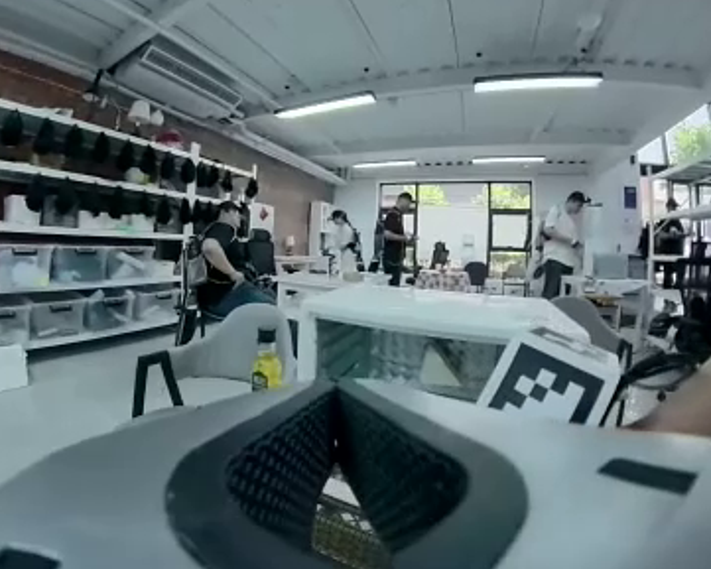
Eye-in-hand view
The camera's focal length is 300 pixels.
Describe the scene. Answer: This is a bright indoor workspace with white shelves of bins and dark items on the left and several people sitting or standing in the background. A dark gripper is in the foreground, with a white box-like object with glassy sides and a black-and-white marker beyond it. Long ceiling lights and large windows light the room.
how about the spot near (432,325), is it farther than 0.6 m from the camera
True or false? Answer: False.
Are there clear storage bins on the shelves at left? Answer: Yes, there are clear storage bins on the lower shelves at left.
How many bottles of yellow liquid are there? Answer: There is one bottle of yellow liquid.
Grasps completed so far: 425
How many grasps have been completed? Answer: 425 grasps
